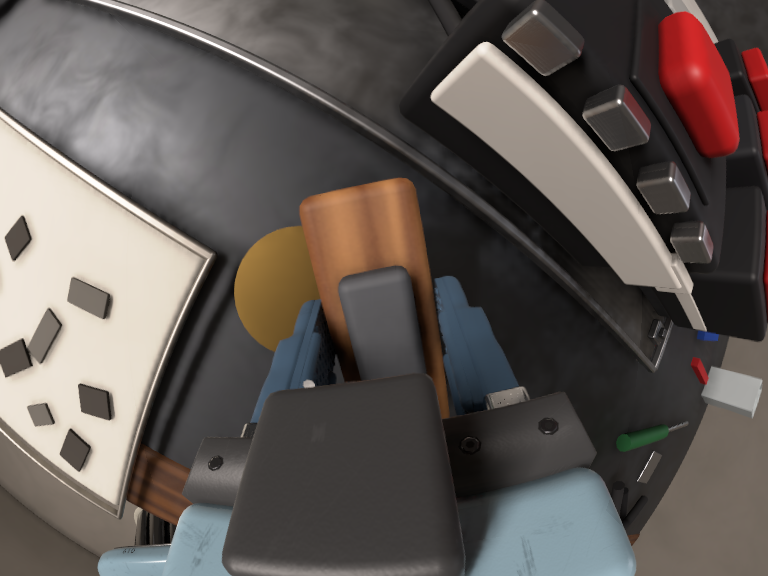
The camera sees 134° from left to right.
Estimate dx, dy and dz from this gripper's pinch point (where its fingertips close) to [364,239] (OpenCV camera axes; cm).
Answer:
(-0.7, -3.2, -2.5)

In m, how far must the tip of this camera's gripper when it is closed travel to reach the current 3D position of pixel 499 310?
0.141

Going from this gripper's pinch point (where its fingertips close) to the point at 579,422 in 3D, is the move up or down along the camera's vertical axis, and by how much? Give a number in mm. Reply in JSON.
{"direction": "down", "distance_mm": 17}

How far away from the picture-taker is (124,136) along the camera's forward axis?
0.168m

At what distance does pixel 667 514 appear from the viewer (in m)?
0.806

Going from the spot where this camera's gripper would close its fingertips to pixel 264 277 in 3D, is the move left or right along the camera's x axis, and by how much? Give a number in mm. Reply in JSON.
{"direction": "left", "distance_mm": 76}

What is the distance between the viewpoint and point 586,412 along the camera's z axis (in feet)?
1.024

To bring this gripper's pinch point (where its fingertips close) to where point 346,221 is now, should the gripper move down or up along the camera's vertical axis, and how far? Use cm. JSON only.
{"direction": "up", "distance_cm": 3.9}

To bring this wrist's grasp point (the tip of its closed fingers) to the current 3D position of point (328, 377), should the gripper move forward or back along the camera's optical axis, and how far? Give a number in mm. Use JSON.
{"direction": "back", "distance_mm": 21}

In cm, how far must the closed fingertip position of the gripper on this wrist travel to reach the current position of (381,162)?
12.1

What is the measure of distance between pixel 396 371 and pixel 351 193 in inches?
3.06

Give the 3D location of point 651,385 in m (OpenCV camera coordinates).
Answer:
(0.396, 0.144, 0.359)

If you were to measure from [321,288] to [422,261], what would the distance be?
0.146 ft

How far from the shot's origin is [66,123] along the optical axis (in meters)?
0.148

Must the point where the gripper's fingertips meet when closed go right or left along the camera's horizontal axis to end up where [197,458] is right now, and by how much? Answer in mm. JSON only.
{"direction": "left", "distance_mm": 48}

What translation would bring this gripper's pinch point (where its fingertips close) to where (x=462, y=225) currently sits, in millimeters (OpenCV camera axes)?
(61, -60, 87)

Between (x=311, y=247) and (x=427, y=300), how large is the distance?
0.055 m

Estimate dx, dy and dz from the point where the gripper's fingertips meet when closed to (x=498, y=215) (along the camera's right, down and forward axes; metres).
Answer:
(0.081, -0.063, 0.059)

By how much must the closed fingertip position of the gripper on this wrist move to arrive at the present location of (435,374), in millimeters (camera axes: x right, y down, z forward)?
(25, 30, -4)

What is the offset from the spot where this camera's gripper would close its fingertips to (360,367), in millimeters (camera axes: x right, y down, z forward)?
(-10, 23, -17)
